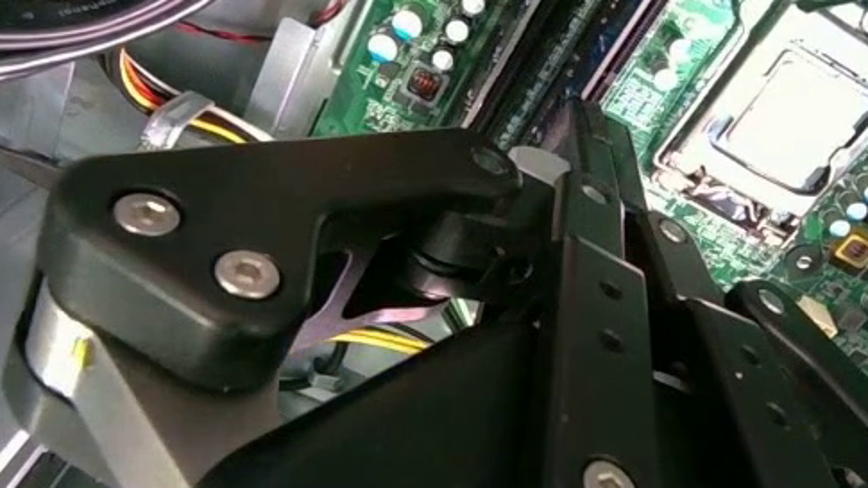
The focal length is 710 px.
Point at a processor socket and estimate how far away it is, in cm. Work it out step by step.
Location: (800, 90)
Opposite edges: (745, 198), (852, 3)
Span in the image = sqrt((852 - 745)^2 + (198 - 3)^2) = 222 px
Actual span: about 6.1 cm
Depth = focal length * actual span / span in the image = 710 * 6.1 / 222 = 19.5 cm
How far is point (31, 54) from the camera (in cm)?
13.6
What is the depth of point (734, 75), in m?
0.196
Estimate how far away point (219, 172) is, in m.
0.082
